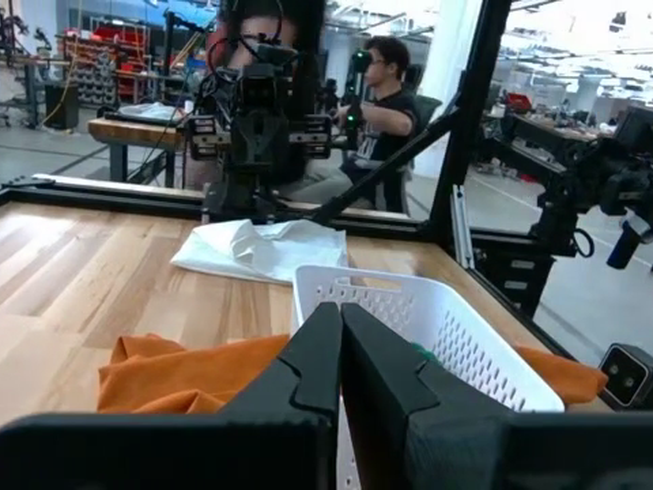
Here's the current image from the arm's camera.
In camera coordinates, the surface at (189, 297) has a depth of 19.4 in.
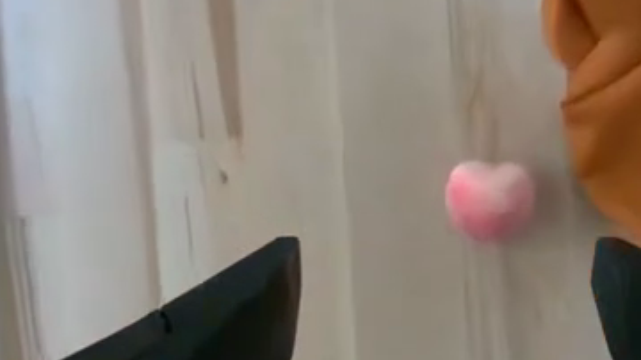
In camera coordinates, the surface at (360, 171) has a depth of 9.5 in.
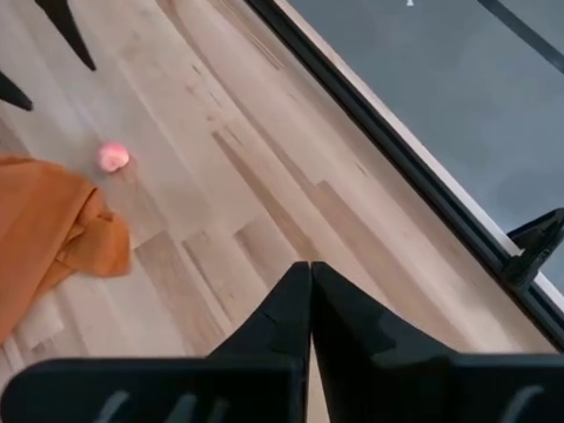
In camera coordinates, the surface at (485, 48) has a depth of 62.5 in.
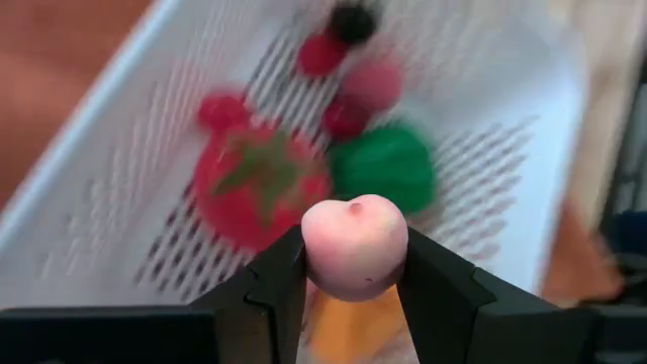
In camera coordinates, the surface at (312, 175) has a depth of 5.4 in.
